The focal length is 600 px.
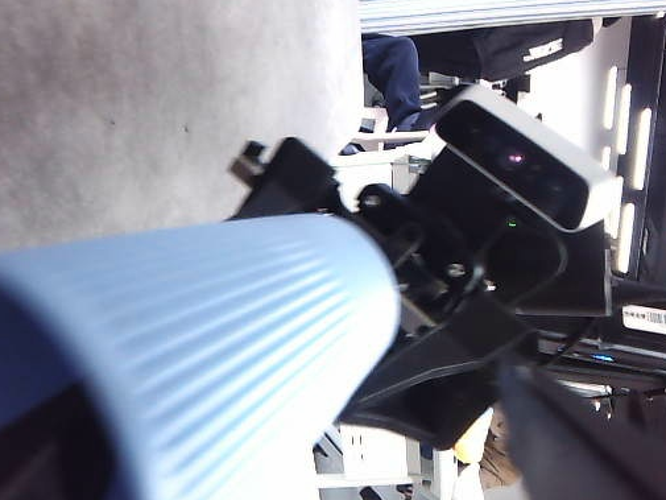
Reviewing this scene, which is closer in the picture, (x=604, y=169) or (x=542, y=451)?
(x=542, y=451)

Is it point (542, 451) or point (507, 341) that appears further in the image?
point (507, 341)

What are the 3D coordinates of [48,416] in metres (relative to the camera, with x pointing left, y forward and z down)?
(0.046, 0.096, 0.027)

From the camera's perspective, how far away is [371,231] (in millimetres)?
211

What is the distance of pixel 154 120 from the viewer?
0.370m

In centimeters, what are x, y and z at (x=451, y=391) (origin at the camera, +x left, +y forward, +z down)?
(-4.6, 23.8, 5.5)

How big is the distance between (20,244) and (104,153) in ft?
0.249

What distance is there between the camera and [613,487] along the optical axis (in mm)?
83

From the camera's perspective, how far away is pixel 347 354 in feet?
0.461

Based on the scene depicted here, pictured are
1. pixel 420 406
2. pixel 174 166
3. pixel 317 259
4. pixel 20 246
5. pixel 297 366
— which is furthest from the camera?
pixel 174 166

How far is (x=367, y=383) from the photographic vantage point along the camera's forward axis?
0.667 ft

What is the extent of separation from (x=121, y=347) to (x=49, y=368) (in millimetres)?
34

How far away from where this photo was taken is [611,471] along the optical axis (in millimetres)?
82

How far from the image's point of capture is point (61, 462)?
9.4 centimetres

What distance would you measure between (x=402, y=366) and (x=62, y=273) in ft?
0.430

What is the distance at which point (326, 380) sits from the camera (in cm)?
13.0

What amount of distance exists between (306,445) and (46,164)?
221mm

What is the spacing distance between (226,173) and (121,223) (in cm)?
13.8

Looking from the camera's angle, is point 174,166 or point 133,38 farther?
point 174,166

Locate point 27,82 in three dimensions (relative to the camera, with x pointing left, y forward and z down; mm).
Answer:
(140, 269, -77)

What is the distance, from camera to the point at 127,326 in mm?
93

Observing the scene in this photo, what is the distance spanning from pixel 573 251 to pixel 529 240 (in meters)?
0.026

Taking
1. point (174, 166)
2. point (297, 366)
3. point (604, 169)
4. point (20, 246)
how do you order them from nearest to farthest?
point (297, 366), point (604, 169), point (20, 246), point (174, 166)
